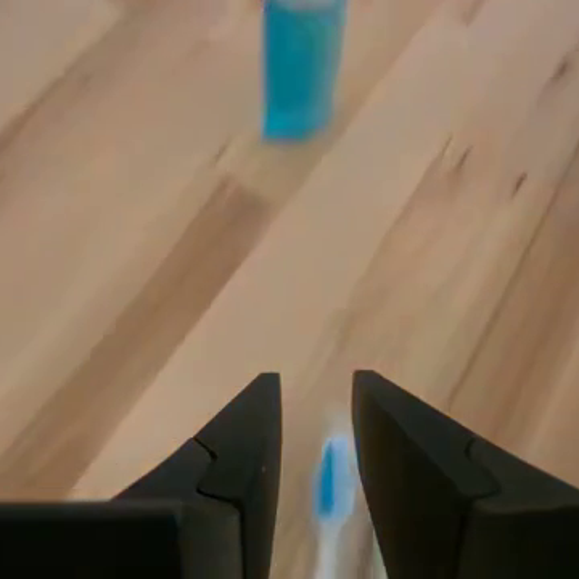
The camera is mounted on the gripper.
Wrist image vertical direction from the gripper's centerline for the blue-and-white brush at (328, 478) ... Down
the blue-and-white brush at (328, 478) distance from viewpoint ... 18.7 cm
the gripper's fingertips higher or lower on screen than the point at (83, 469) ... Higher
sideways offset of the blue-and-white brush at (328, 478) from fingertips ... 1.0 cm to the right
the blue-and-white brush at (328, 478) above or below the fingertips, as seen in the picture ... Below
